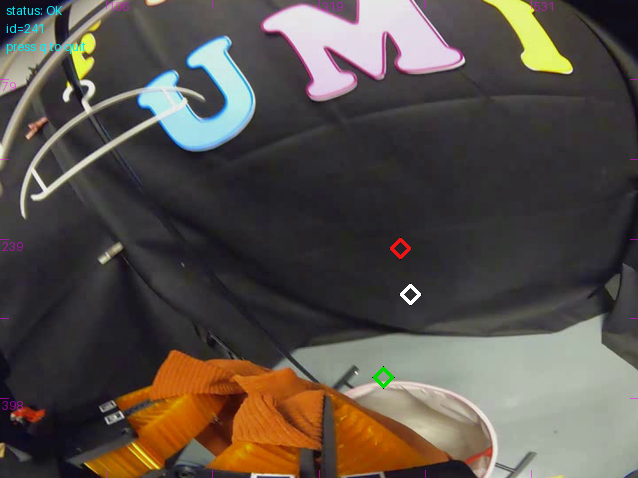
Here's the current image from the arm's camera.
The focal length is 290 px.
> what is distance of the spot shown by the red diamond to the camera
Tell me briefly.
About 29.1 inches from the camera.
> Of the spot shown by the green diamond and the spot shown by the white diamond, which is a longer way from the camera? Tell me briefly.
The spot shown by the green diamond.
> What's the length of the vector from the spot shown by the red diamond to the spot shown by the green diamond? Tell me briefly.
My estimate is 26.8 inches.
